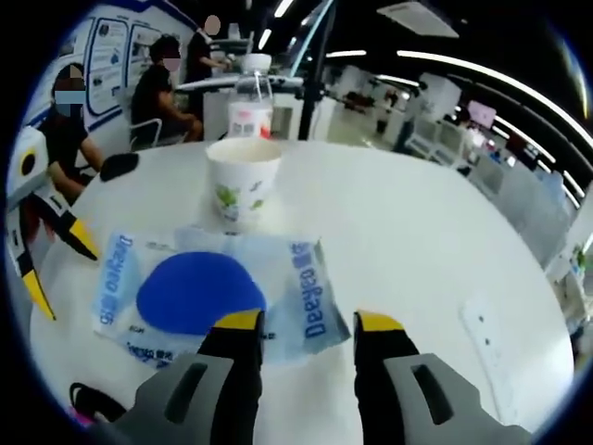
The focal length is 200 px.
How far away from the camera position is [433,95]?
10.030ft

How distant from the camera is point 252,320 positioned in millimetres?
93

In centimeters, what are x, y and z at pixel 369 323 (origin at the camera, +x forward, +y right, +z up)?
(8.7, 3.2, -4.9)

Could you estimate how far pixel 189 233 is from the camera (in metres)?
0.167

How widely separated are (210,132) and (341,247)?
1.743 m

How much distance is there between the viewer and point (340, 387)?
0.103m

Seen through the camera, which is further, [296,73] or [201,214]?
[296,73]

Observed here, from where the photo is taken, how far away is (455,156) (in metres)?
1.600

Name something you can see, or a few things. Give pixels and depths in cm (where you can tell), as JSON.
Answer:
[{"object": "wipes pack", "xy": [213, 292], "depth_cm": 13.3}, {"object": "paper cup", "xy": [243, 176], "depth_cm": 15.3}, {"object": "water bottle", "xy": [251, 104]}]

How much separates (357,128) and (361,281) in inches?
171.59

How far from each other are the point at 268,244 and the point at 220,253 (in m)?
0.044

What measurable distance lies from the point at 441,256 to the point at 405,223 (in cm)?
7.3

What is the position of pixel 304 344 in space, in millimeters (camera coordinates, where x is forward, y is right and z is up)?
(115, -1, -79)

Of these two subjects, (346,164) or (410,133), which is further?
(410,133)

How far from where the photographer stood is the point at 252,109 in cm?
18.2

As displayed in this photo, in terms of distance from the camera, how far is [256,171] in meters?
0.154

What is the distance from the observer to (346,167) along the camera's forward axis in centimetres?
36.6

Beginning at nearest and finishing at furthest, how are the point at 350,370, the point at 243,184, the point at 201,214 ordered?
the point at 350,370, the point at 243,184, the point at 201,214
